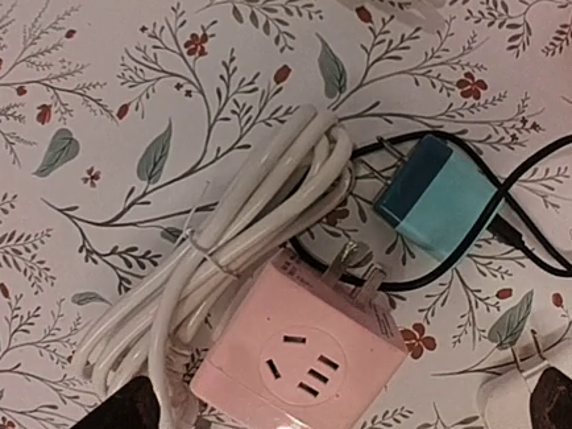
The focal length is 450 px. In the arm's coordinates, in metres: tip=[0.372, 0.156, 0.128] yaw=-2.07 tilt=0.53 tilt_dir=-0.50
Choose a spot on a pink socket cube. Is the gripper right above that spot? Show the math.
Pink socket cube: at (298, 366)
Where the gripper would land: (344, 341)
Error right in the picture: about -0.016 m
Error up in the picture: about -0.009 m
Picture right, in the arm's axes = (cos(yaw), sin(yaw)) = (cos(-2.07), sin(-2.07)) = (-0.479, -0.878)
Picture up, in the arm's axes = (-sin(yaw), cos(yaw)) = (0.878, -0.479)
Move = error right * picture right + error up * picture up = -0.016 * (-0.479, -0.878) + (-0.009) * (0.878, -0.479) = (0.000, 0.018) m
New position = tip + move = (0.372, 0.156) + (0.000, 0.018) = (0.372, 0.174) m
Length of the move = sqrt(0.000^2 + 0.018^2) = 0.018 m
Lined up (within 0.02 m)? 0.018 < 0.02, so yes
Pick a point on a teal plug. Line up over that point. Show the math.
Teal plug: at (436, 205)
Where the gripper would land: (344, 341)
Error right in the picture: about 0.039 m
Error up in the picture: about 0.046 m
Picture right, in the arm's axes = (cos(yaw), sin(yaw)) = (cos(-2.07), sin(-2.07)) = (-0.479, -0.878)
Picture up, in the arm's axes = (-sin(yaw), cos(yaw)) = (0.878, -0.479)
Move = error right * picture right + error up * picture up = 0.039 * (-0.479, -0.878) + 0.046 * (0.878, -0.479) = (0.022, -0.056) m
New position = tip + move = (0.372, 0.156) + (0.022, -0.056) = (0.394, 0.100) m
Length of the move = sqrt(0.022^2 + (-0.056)^2) = 0.060 m
Lined up already (within 0.02 m)? 0.060 >= 0.02, so no
